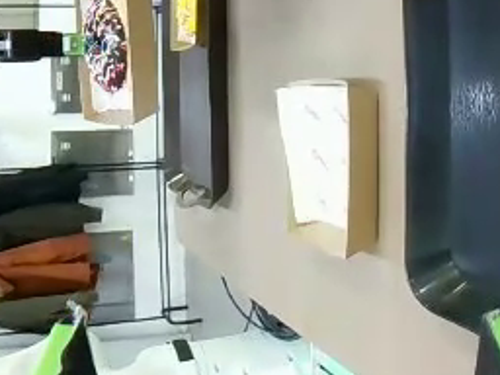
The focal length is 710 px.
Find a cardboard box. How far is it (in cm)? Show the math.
Location: (331, 127)
Edge pixels: (328, 81), (328, 252)
Span in the image = 252 - 81 = 171 px
Actual span ≈ 15.0 cm
Depth = focal length × actual span / span in the image = 710 × 15.0 / 171 = 62.3 cm
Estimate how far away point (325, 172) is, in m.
0.637
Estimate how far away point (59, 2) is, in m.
4.008
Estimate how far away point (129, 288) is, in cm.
428.4
